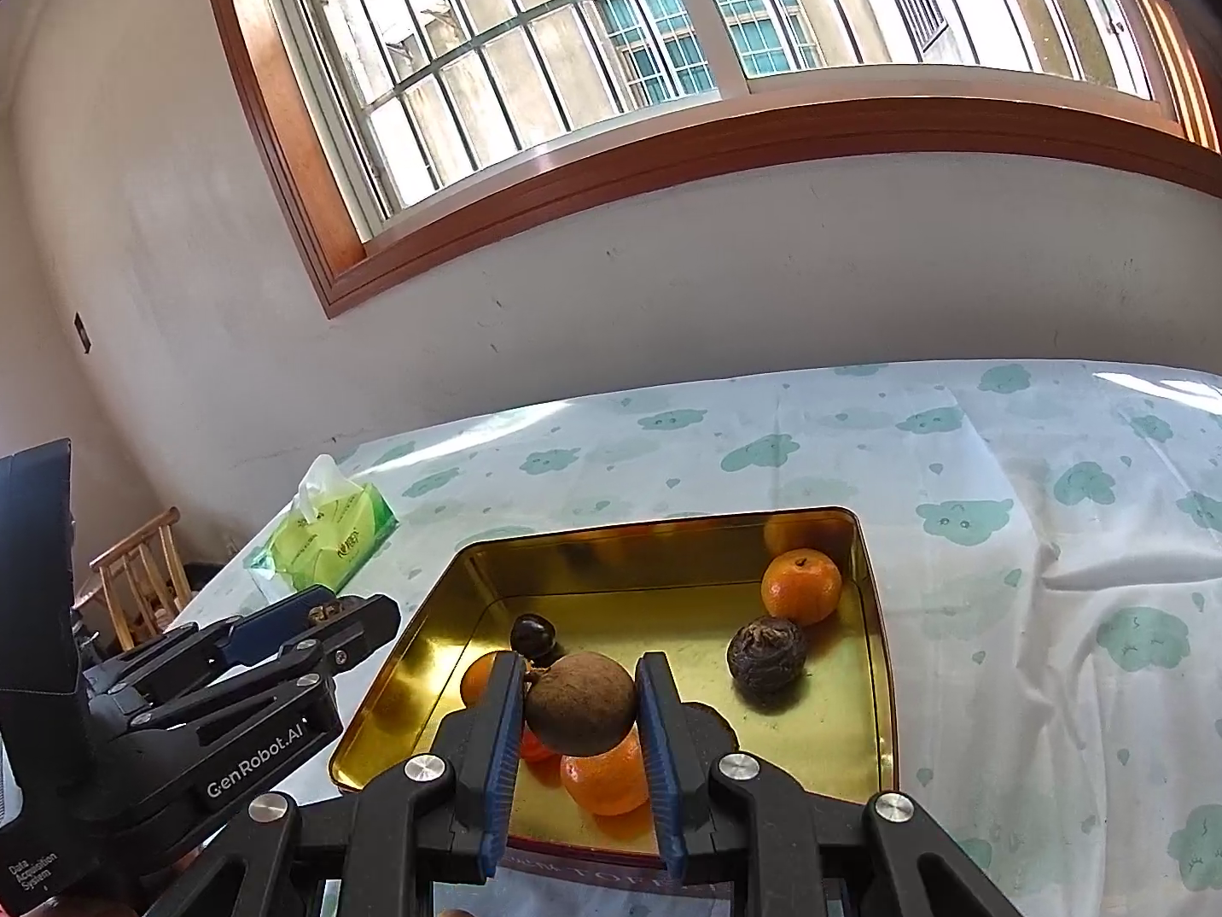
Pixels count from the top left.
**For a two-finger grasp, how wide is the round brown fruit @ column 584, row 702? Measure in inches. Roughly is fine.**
That'd be about 1 in.

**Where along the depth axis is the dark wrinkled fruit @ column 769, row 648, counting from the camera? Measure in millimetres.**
221 mm, roughly.

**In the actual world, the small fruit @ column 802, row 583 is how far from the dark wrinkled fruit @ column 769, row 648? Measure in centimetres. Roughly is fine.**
Approximately 4 cm.

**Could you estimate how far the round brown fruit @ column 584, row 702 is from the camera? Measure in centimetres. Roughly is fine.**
The camera is 11 cm from the round brown fruit @ column 584, row 702.

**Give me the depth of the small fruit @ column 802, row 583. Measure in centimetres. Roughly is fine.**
It's 24 cm away.

